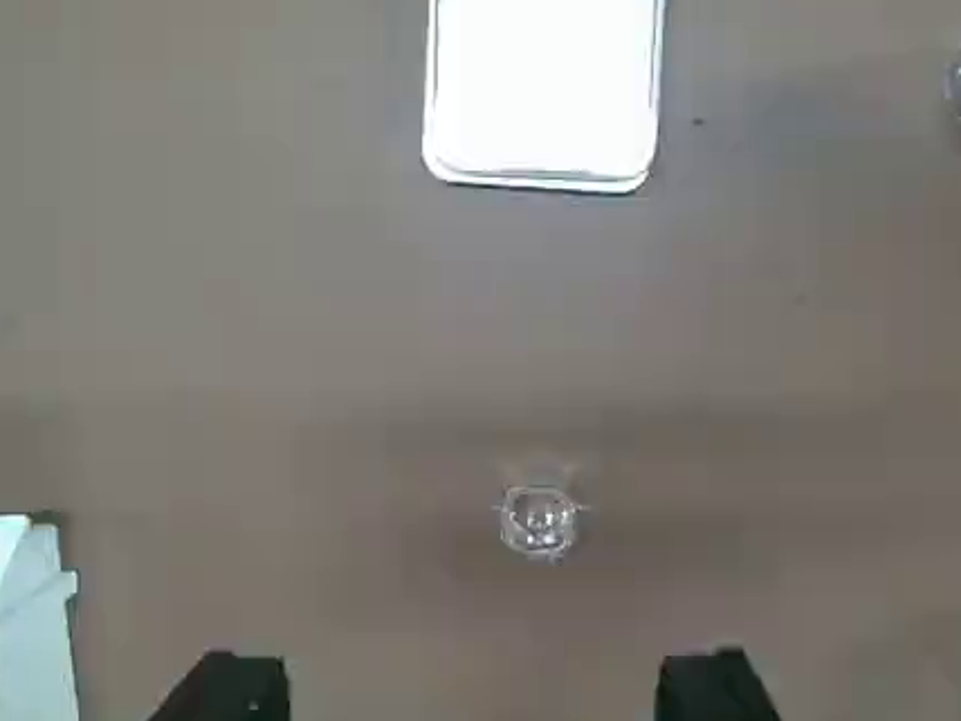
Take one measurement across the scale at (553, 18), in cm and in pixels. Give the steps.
True size ≈ 14.5 cm
Edge pixels: (433, 13), (664, 24)
Size in the image = sqrt((664 - 433)^2 + (24 - 13)^2) = 231 px
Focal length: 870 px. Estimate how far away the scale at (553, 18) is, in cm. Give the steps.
Depth = focal length * true size / size in the image = 870 * 14.5 / 231 = 54.6 cm
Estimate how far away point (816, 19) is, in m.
0.564
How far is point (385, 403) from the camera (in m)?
0.610
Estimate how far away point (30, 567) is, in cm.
59.8
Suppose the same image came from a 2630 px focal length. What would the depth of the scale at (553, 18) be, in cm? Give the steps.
Depth = focal length * true size / size in the image = 2630 * 14.5 / 231 = 165.1 cm
